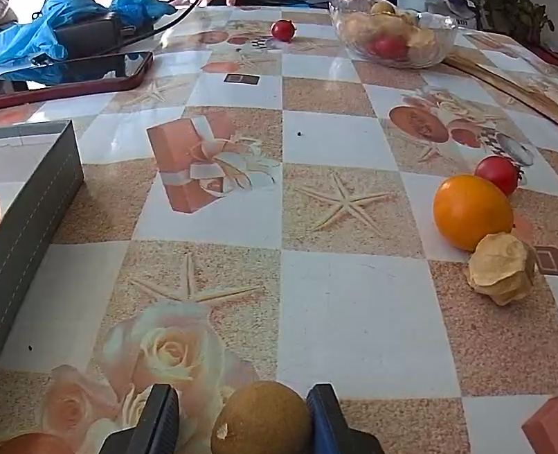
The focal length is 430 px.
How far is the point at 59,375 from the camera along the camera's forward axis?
12.2 cm

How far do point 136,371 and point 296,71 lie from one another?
277mm

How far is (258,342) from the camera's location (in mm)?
138

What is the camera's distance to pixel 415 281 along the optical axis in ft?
0.54

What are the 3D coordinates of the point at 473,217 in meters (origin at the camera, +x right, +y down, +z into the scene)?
(0.080, -0.006, 0.163)

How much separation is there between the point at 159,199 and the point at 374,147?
0.12 metres

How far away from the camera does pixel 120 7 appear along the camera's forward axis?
0.41 m

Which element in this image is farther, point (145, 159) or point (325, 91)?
point (325, 91)

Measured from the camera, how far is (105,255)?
16.5 cm

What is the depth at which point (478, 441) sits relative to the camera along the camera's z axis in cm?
11.3

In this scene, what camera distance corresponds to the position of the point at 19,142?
19.1 cm

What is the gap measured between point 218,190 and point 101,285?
0.243 feet

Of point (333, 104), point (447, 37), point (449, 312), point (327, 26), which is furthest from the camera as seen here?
point (327, 26)

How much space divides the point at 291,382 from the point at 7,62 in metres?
0.47

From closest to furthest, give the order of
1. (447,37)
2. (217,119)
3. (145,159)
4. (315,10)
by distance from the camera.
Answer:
(145,159), (217,119), (447,37), (315,10)

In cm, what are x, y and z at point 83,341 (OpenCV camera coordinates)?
(-6.8, 3.8, 13.3)

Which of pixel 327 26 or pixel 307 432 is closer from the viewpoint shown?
pixel 307 432

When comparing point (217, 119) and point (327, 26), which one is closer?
point (217, 119)

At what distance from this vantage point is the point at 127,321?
0.462 feet

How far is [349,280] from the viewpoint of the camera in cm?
16.3

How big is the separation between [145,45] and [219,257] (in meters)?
0.33

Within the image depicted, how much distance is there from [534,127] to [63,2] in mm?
451

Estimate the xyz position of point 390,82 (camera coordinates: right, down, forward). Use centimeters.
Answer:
(9.3, -12.2, 33.3)
